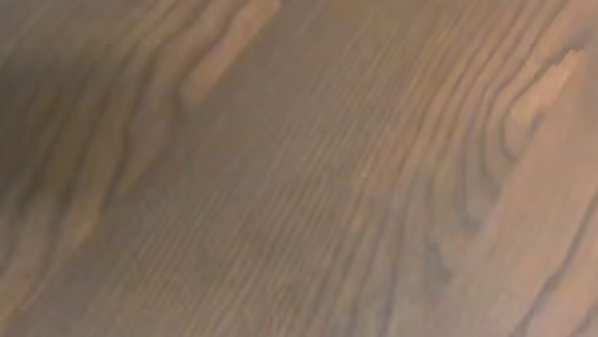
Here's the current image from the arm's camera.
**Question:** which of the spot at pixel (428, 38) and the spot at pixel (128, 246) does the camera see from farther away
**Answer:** The spot at pixel (428, 38)

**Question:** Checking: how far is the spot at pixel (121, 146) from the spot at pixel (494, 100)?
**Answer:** 234 mm

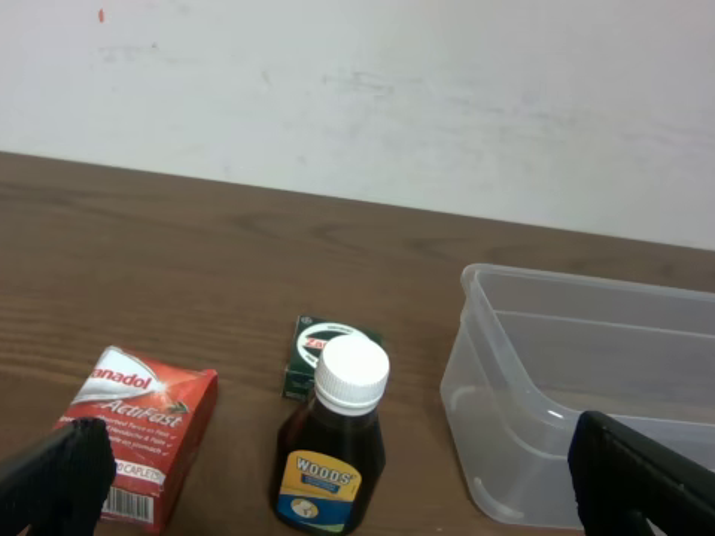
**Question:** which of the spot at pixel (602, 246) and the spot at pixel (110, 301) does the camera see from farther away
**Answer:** The spot at pixel (602, 246)

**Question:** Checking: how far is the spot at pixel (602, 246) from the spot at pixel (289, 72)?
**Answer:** 445 mm

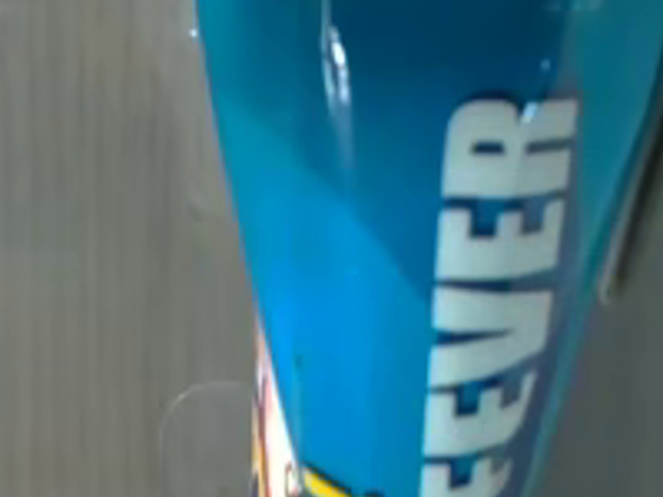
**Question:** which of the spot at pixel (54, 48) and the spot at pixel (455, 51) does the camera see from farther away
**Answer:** The spot at pixel (54, 48)

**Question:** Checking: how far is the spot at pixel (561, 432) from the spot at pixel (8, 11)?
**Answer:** 129 mm

